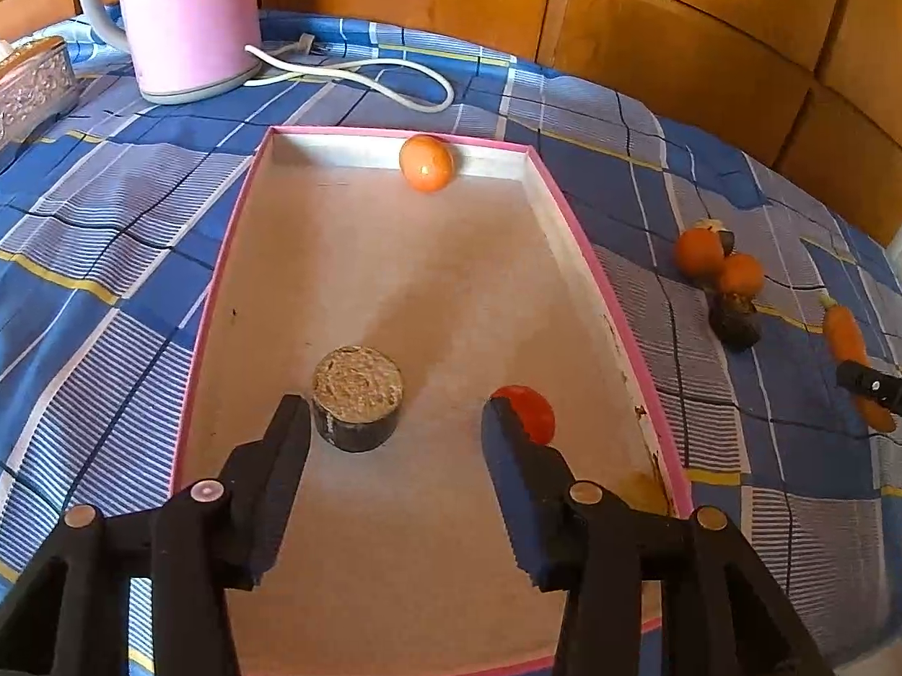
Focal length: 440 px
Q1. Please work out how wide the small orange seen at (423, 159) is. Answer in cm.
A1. 3.5 cm.

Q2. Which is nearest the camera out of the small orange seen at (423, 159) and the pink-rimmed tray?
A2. The pink-rimmed tray.

